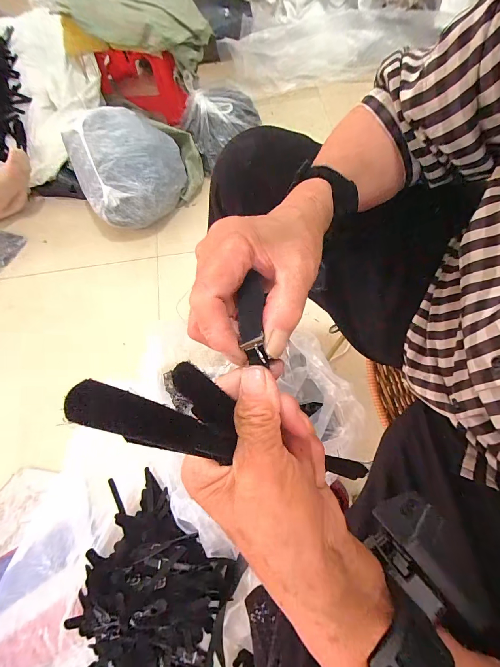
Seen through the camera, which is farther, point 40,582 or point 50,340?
point 50,340

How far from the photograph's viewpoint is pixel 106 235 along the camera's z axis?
903 millimetres

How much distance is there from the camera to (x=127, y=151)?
78.8cm

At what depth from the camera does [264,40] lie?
1.04m

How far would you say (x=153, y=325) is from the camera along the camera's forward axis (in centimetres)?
78.0

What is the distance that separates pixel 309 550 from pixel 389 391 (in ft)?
1.11

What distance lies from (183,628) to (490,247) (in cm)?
67.0

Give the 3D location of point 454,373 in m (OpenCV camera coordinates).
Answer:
(0.185, 0.037, 0.279)

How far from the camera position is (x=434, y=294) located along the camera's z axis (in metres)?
0.32

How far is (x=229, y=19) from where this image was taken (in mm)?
1120

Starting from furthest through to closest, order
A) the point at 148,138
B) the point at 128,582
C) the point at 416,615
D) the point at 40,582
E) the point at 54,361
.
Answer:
the point at 148,138 → the point at 54,361 → the point at 40,582 → the point at 128,582 → the point at 416,615

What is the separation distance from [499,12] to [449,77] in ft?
0.12

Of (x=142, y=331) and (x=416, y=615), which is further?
(x=142, y=331)

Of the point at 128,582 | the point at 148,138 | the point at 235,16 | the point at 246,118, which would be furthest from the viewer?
the point at 235,16

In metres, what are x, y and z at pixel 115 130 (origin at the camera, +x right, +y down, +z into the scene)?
(-0.346, -0.520, 0.785)

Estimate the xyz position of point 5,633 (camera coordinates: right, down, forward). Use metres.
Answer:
(-0.432, 0.530, 0.523)

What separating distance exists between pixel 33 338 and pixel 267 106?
1.10 metres

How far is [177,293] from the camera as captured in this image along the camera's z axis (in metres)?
0.84

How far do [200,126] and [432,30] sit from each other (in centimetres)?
88.2

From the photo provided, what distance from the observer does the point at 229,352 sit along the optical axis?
16.4 centimetres

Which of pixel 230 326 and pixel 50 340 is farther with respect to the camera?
pixel 50 340

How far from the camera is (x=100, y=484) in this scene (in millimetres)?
623

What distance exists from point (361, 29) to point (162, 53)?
2.211 ft
